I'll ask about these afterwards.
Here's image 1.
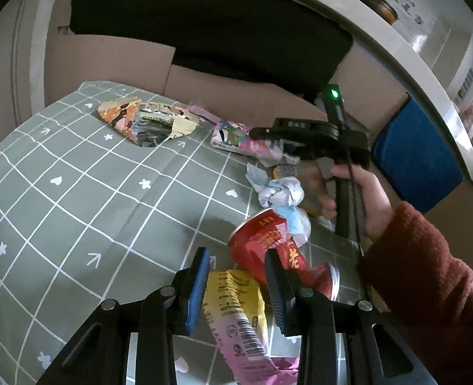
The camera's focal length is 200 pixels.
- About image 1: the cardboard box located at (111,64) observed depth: 32.7 cm
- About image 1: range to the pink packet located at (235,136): 31.1 cm
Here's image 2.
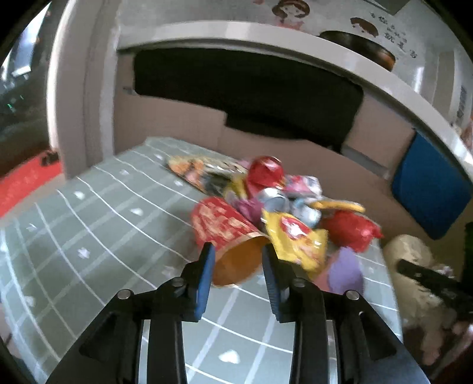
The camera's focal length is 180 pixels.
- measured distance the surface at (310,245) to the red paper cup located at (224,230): 11.9 cm
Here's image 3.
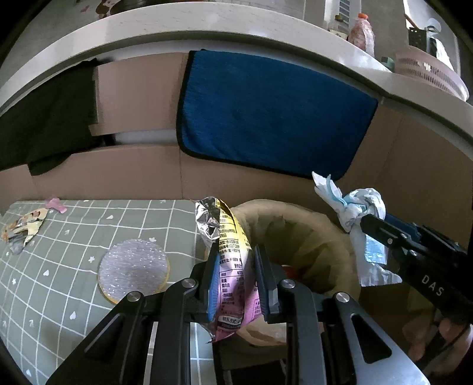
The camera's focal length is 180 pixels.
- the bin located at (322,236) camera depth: 29.1 cm
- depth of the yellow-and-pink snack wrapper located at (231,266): 10.1 cm
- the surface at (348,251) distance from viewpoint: 24.7 cm
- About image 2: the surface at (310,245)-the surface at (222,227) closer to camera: The surface at (222,227)
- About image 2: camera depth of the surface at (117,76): 44.9 cm
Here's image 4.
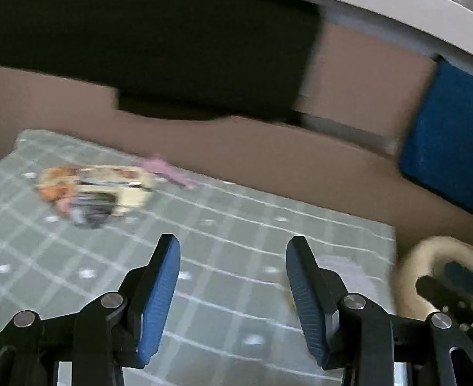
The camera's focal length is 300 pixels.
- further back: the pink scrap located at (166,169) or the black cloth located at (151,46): The pink scrap
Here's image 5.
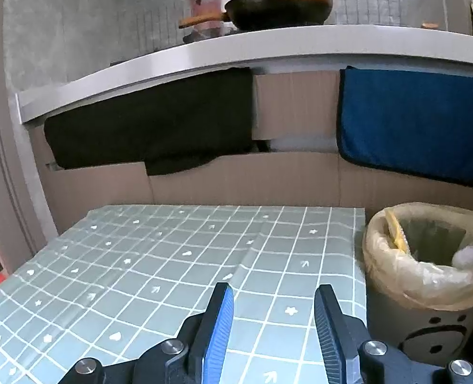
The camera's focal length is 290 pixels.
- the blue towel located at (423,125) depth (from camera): 44.6 cm
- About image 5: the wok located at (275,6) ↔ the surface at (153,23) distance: 71.6 cm
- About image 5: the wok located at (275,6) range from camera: 62.7 cm
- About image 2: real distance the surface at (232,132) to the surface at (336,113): 25.3 cm
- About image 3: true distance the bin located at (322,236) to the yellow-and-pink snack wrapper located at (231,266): 24.6 cm
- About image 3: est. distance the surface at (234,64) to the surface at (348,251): 33.9 cm
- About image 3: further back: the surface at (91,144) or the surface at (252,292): The surface at (91,144)
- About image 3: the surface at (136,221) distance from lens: 28.2 cm
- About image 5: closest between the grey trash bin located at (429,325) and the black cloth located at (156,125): The grey trash bin
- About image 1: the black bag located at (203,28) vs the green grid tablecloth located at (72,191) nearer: The green grid tablecloth
